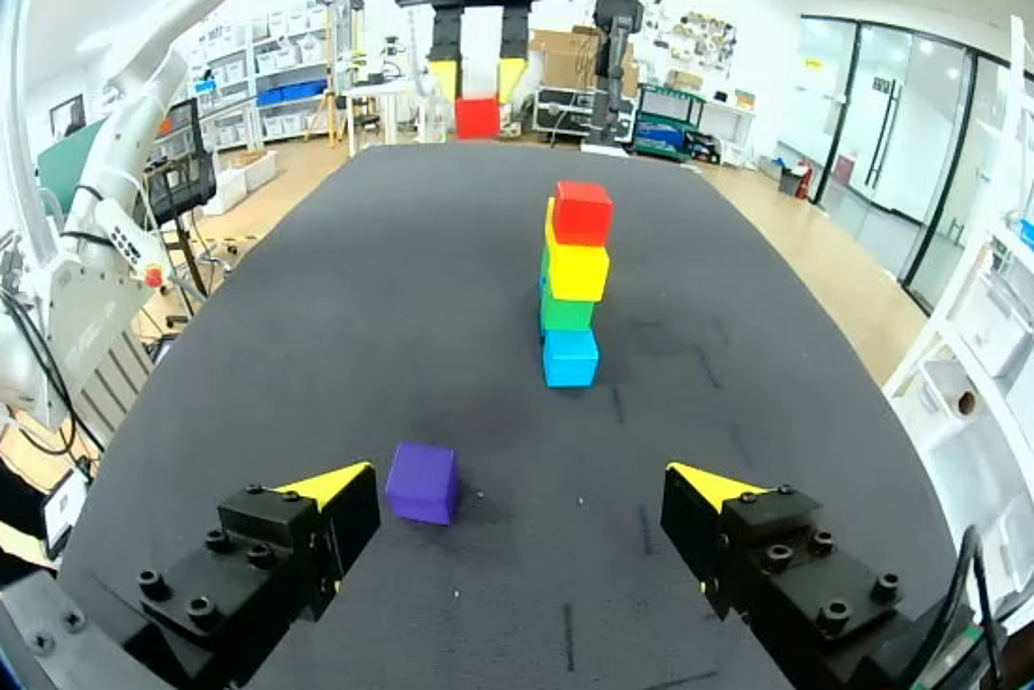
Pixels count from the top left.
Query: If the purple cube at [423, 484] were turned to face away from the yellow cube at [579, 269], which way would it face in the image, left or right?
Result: left
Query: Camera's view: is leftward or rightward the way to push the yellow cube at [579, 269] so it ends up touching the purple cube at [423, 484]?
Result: leftward
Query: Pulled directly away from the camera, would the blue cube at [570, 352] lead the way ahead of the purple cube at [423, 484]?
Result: yes
